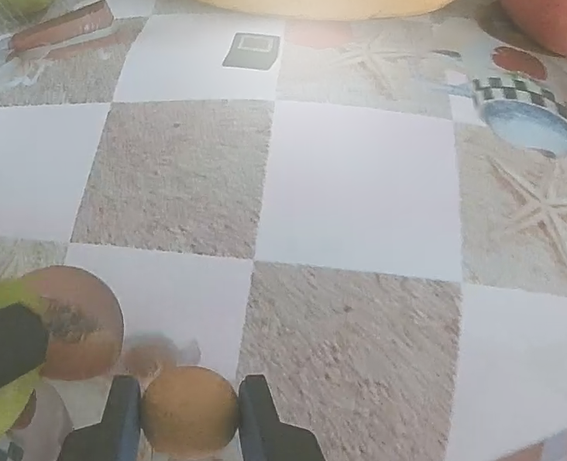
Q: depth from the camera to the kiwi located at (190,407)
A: 101mm.
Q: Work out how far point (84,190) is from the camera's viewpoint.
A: 162mm.
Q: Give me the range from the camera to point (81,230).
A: 155mm.
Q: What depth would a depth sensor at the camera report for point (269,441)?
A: 88mm.
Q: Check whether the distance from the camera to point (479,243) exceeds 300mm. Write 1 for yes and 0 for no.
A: 0
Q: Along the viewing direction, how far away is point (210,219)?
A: 154mm.
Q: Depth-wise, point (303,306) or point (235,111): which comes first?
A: Point (303,306).
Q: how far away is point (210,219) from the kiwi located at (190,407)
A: 68mm.
